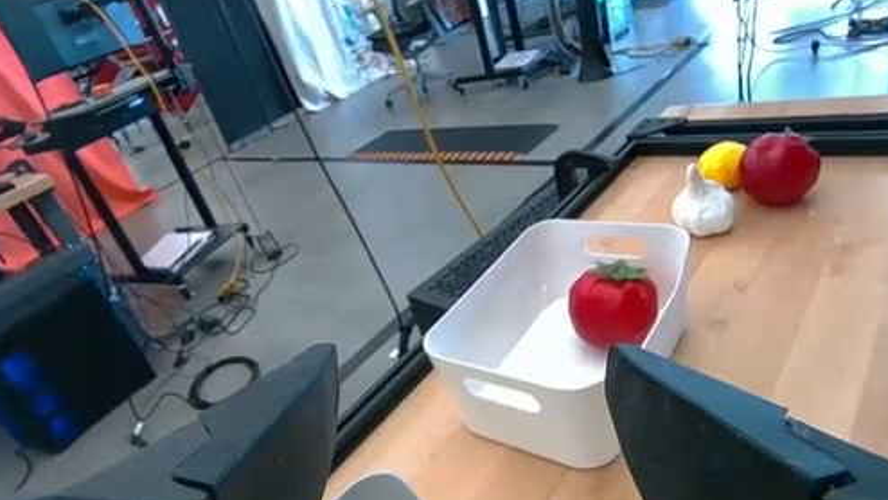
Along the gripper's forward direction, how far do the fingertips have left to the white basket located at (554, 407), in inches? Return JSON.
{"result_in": 8.4}
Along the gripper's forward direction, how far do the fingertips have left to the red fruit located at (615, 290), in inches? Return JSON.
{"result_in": 11.5}
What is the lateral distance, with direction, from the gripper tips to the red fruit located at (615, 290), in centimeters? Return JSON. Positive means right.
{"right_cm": 12.7}
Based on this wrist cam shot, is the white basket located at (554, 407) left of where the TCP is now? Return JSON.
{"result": false}
